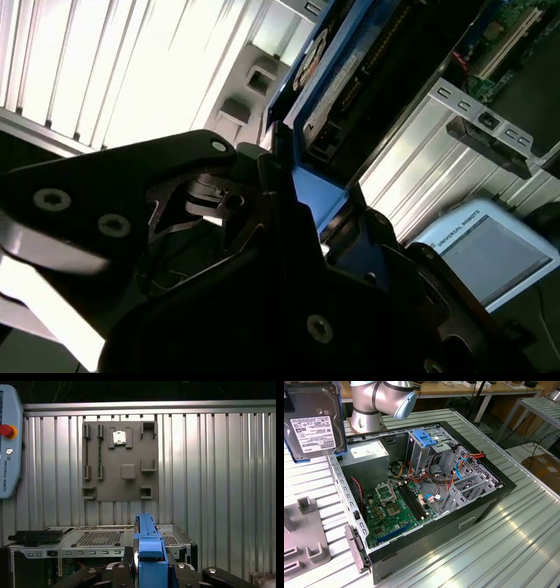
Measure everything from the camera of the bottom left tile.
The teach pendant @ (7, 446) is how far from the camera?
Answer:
The z-distance from the camera to the teach pendant @ (7, 446) is 43.4 cm.
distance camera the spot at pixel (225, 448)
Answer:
The spot at pixel (225, 448) is at a depth of 47.2 cm.
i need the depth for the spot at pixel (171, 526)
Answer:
The z-distance from the camera to the spot at pixel (171, 526) is 46.3 cm.
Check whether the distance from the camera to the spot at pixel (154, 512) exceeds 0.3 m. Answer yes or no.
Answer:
Yes.
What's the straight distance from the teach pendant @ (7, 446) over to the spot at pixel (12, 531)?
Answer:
The segment joining the teach pendant @ (7, 446) and the spot at pixel (12, 531) has a length of 23.4 cm.
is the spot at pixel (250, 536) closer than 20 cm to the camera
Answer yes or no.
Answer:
No.
